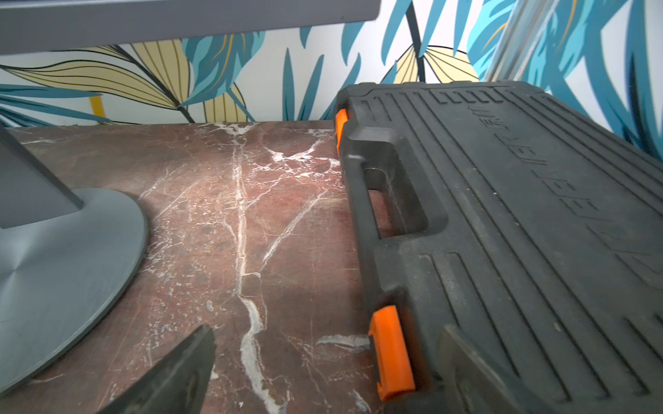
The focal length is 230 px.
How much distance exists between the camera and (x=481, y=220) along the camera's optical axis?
15.9cm

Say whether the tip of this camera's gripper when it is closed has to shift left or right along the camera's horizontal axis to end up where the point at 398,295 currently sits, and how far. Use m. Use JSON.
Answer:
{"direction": "right", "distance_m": 0.040}

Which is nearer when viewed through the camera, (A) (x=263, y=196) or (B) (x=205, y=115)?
(A) (x=263, y=196)

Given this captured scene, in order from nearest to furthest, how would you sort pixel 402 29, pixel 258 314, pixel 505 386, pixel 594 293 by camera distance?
pixel 505 386, pixel 594 293, pixel 258 314, pixel 402 29

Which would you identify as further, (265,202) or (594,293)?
(265,202)

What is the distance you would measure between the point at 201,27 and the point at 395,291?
162 mm

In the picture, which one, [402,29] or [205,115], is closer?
[402,29]

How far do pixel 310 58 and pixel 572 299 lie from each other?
39.4 cm

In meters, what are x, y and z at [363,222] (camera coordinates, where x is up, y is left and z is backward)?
(-0.015, -0.031, -0.191)

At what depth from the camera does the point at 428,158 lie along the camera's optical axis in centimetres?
20.6

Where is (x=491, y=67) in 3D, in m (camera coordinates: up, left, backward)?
(0.209, -0.273, -0.381)

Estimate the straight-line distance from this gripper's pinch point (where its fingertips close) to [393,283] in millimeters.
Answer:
54

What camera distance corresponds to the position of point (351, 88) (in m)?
0.295

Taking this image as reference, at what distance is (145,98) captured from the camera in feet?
1.303

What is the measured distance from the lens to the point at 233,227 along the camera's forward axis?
0.250 m

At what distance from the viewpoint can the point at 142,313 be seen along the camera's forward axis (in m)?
0.191

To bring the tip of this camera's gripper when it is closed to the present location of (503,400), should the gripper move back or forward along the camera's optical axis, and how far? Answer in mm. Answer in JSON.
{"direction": "back", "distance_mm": 33}

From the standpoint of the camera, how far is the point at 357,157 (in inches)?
9.60

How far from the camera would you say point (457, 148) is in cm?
21.6

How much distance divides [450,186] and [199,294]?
0.224 m

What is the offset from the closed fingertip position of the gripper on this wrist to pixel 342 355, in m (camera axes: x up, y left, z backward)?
(-0.055, -0.011, -0.078)

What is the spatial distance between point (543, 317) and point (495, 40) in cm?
41.3

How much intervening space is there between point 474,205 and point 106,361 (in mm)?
287

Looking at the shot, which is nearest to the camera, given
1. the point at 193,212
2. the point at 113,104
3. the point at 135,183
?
the point at 193,212

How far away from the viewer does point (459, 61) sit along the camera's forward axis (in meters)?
0.384

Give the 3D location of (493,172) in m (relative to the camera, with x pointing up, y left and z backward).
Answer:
(0.024, -0.139, -0.192)

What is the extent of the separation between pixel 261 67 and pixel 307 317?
1.171 feet
